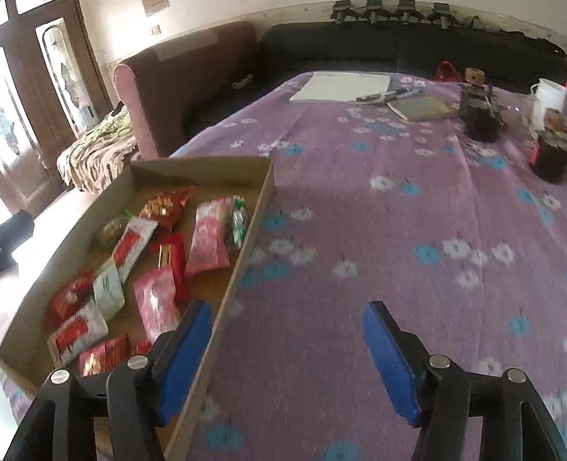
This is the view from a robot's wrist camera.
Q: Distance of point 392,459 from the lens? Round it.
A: 12 cm.
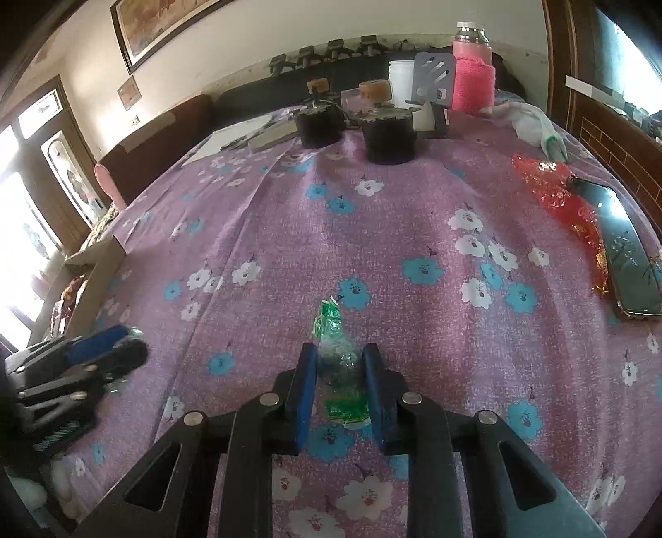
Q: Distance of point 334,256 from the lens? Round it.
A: 18 cm.
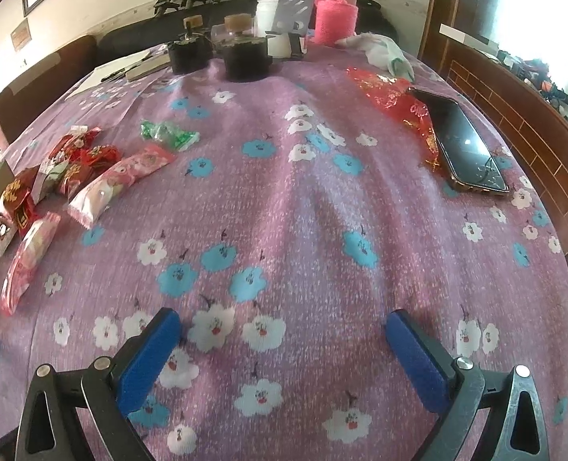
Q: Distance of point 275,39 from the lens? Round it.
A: 28 cm.
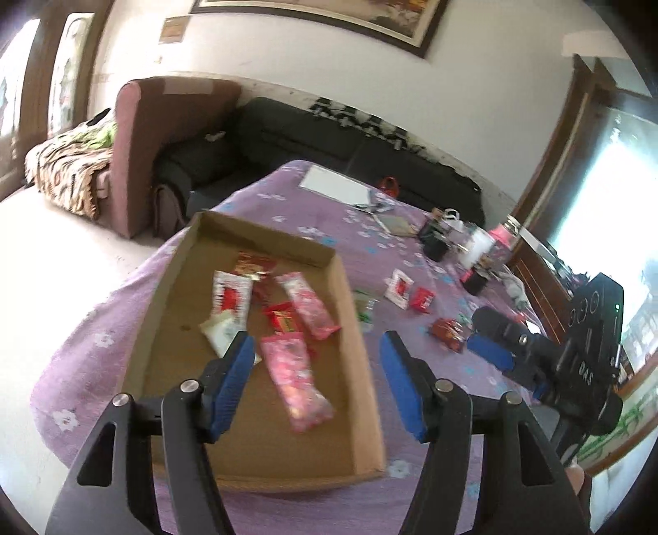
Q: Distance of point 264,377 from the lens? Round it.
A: 21 cm.
